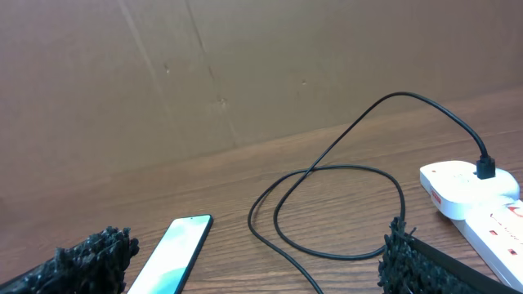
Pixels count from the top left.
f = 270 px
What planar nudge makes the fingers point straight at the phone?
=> Left 12.4 cm, down 22.5 cm.
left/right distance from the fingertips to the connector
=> Right 22.2 cm.
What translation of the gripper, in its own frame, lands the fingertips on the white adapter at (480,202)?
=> Right 21.5 cm, down 8.6 cm, forward 14.0 cm.
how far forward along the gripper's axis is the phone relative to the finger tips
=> 17.7 cm.
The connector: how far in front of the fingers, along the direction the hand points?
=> 15.7 cm.
